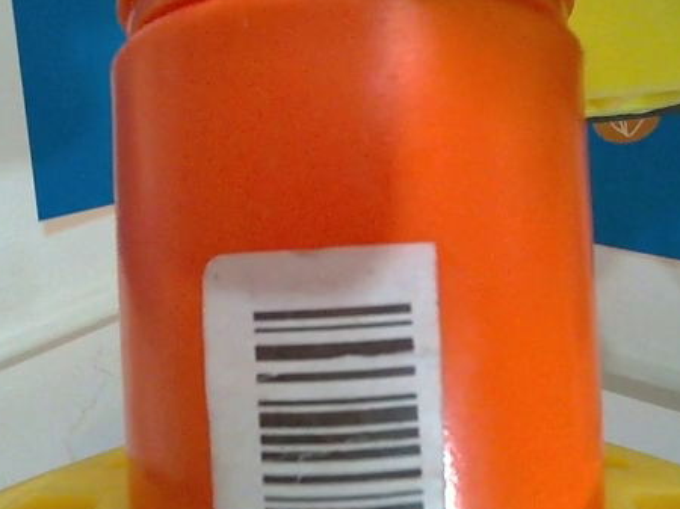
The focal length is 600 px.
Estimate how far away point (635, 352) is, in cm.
60.6
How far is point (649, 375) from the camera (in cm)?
60.4
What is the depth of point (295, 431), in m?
0.05
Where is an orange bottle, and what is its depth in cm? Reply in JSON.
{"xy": [354, 219], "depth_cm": 5.1}
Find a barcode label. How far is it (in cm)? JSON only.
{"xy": [321, 339], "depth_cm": 5.1}
